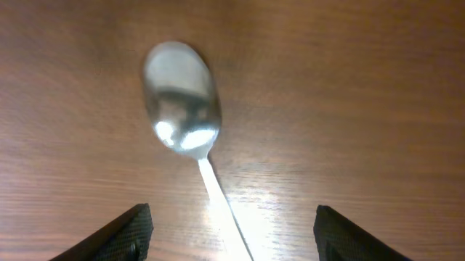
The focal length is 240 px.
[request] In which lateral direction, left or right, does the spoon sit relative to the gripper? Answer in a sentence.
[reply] It's left for the spoon.
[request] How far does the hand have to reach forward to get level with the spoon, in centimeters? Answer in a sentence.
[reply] That'd be 5.7 centimetres.
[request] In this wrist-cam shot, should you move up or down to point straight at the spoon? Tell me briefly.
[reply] Up.
